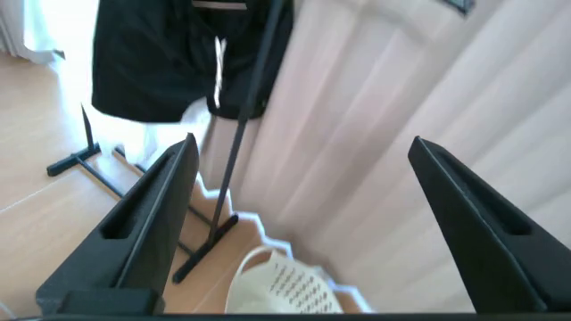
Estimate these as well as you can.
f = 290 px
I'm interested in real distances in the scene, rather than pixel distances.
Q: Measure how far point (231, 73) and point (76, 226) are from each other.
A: approximately 0.931 metres
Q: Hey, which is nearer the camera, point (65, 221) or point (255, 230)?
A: point (65, 221)
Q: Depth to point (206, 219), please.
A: approximately 1.366 metres
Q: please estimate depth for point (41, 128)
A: approximately 1.349 metres
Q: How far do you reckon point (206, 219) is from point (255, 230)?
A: approximately 0.242 metres
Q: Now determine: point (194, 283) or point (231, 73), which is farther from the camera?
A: point (194, 283)
